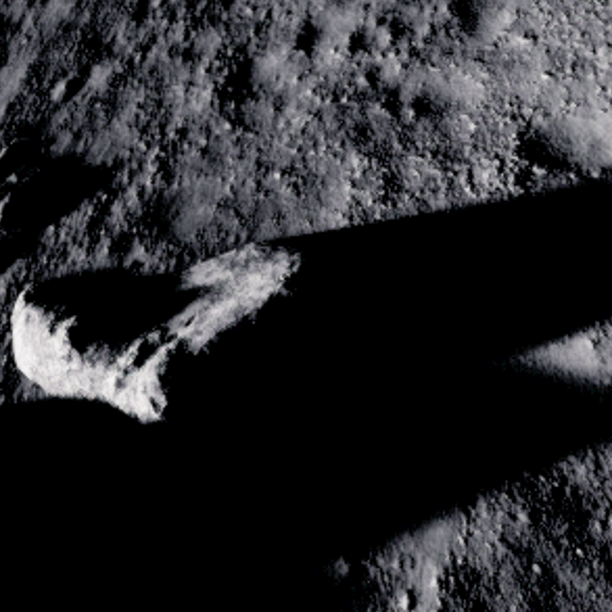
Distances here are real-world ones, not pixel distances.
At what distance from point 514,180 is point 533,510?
2.63 metres

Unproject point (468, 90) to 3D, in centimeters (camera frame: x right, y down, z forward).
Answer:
(149, -209, 656)

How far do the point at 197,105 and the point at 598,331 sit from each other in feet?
18.2

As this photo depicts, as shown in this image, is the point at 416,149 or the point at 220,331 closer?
the point at 220,331

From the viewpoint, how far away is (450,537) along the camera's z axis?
463 centimetres

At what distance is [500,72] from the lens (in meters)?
6.50

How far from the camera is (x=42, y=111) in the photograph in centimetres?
1025

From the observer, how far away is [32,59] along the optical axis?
11.6 meters

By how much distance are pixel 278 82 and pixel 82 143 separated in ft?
10.4

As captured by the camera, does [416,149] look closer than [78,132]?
Yes

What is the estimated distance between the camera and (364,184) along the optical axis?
6.49 metres

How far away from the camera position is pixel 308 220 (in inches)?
258

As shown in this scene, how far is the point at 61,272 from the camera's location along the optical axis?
7.72m

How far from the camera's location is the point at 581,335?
16.3ft

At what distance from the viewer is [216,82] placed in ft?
27.9

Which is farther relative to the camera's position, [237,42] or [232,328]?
[237,42]

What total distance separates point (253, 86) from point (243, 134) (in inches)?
33.0

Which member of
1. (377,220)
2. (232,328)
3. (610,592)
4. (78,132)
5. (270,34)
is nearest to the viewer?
(610,592)

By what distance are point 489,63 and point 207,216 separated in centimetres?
317

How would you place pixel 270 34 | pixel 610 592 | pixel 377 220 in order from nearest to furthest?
pixel 610 592, pixel 377 220, pixel 270 34

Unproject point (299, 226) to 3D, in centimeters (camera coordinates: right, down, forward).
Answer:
(-11, -80, 654)

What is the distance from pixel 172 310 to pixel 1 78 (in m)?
8.56

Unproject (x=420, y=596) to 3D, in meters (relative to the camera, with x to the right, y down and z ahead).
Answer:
(0.64, 1.74, 4.52)
